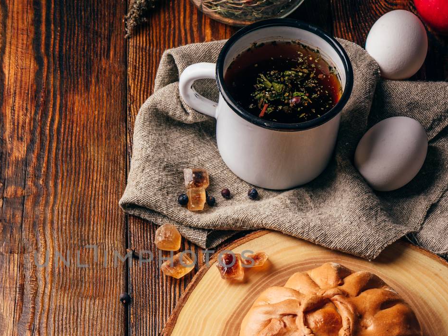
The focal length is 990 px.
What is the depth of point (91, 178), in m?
0.736
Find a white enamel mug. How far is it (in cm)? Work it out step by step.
Position in the image: (259, 134)
Endpoints: (261, 22), (279, 188)
Apparent size = √((279 - 261)² + (188 - 22)²) = 167 px
True size ≈ 11.1 cm
Depth = focal length × true size / apparent size = 990 × 11.1 / 167 = 65.8 cm
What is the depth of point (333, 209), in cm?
68.5
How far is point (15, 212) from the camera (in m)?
0.731
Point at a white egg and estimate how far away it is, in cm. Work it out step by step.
Position in the image: (391, 152)
Endpoints: (367, 181), (418, 123)
Apparent size = √((418 - 367)² + (181 - 123)²) = 77 px
True size ≈ 5.3 cm
Depth = focal length × true size / apparent size = 990 × 5.3 / 77 = 68.1 cm
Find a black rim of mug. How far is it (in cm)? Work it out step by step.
Position in the image: (277, 124)
Endpoints: (215, 66), (352, 83)
Apparent size = √((352 - 215)² + (83 - 66)²) = 138 px
True size ≈ 8.9 cm
Depth = focal length × true size / apparent size = 990 × 8.9 / 138 = 63.8 cm
